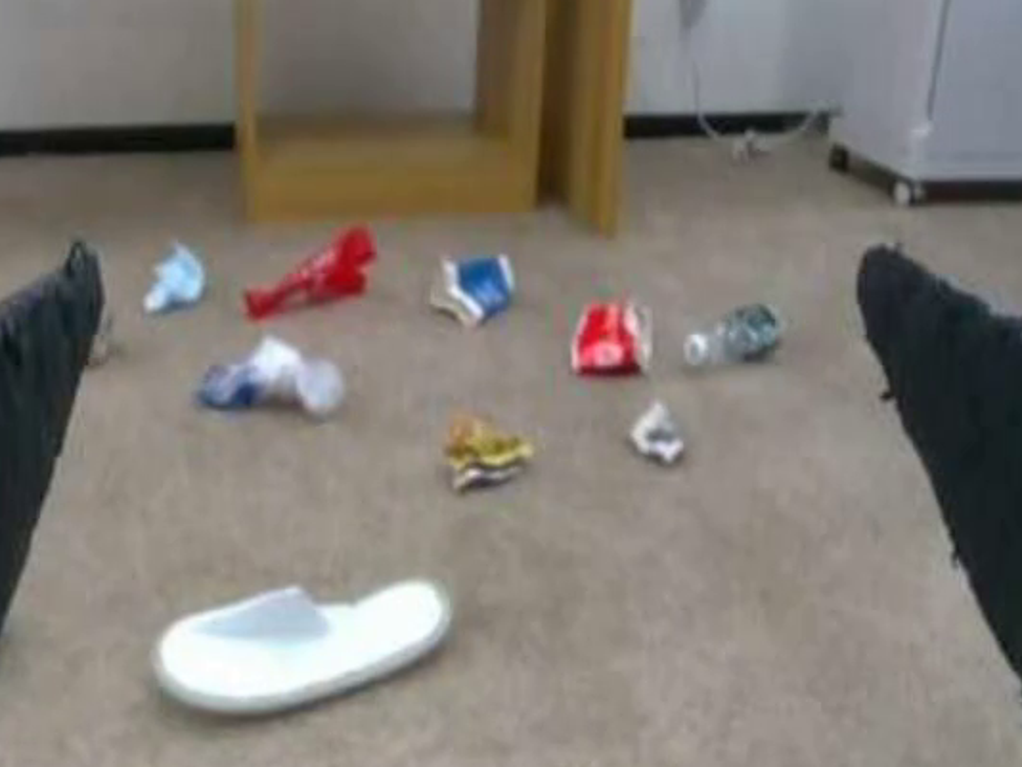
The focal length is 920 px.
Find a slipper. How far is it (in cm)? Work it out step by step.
Position in the image: (270, 655)
Edge pixels: (162, 684), (449, 602)
Size in pixels = √((449 - 162)² + (684 - 602)²) = 298 px
Actual size ≈ 25.2 cm
Distance = focal length × actual size / size in pixels = 920 × 25.2 / 298 = 77.8 cm
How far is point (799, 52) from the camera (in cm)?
247.7
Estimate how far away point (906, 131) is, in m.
2.00
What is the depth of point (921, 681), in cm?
80.0
